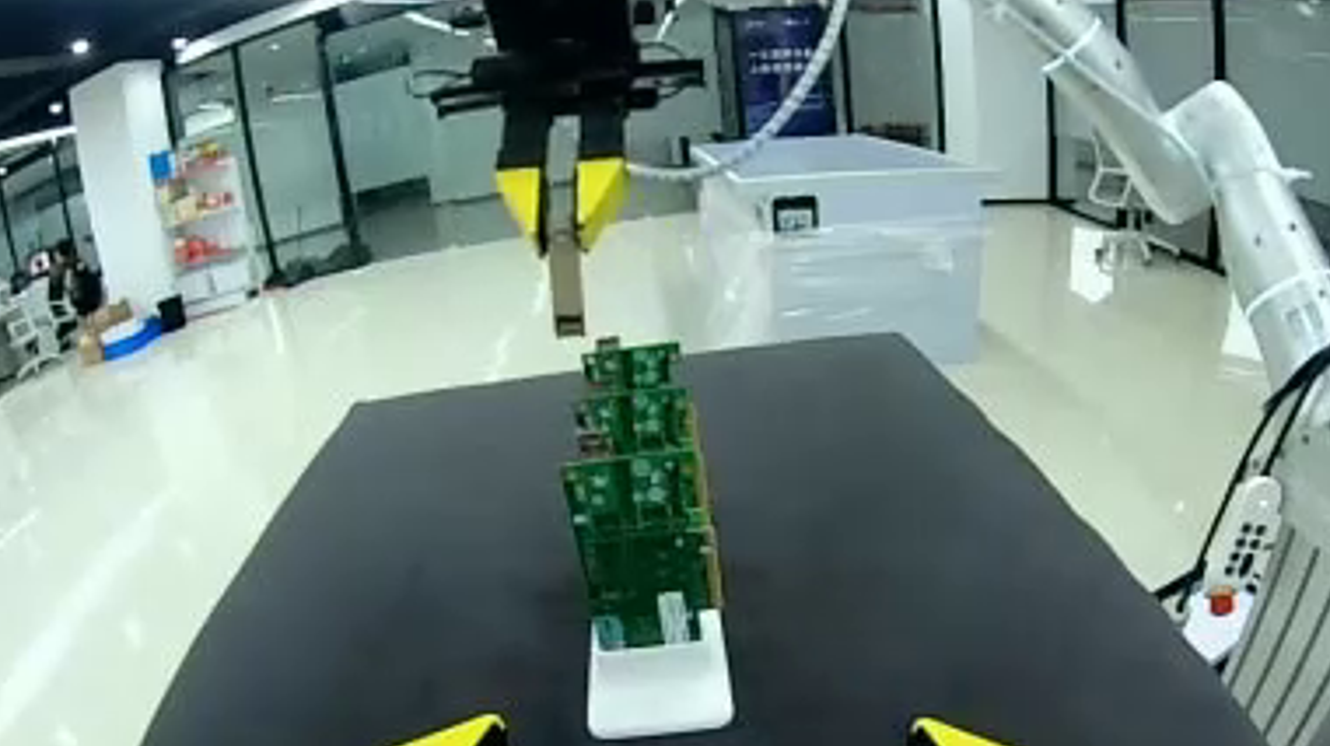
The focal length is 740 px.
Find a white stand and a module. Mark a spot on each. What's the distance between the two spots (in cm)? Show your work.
White stand: at (670, 688), depth ≈ 40.0 cm
Module: at (638, 506), depth ≈ 35.1 cm
Gap in the image plane ≈ 10.7 cm
Depth gap = 40.0 − 35.1 = 4.9 cm
Distance = √(gap in the image plane² + depth gap²) = √(10.7² + 4.9²) = 11.8 cm
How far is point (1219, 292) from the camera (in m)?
3.778
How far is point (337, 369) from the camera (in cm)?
339.6
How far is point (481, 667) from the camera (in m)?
0.433
